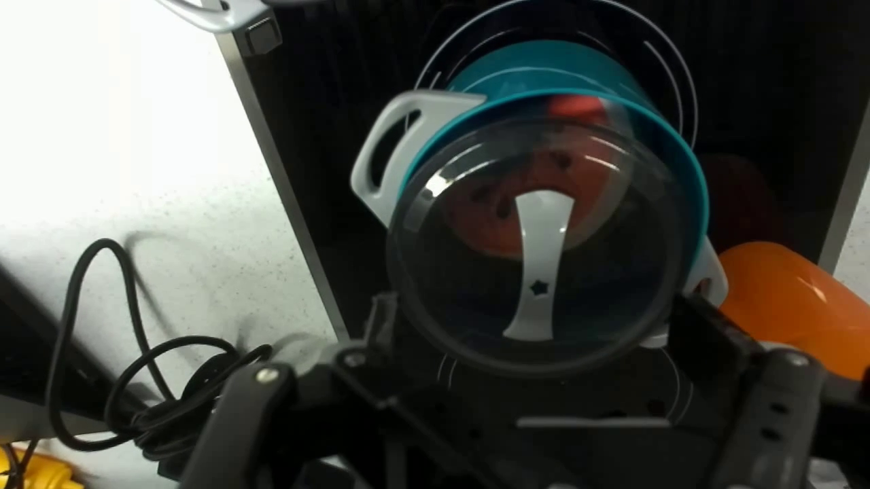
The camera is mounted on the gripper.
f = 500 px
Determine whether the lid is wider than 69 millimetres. Yes
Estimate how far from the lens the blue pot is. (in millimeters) 175 millimetres
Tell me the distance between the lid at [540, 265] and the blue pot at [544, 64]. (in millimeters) 70 millimetres
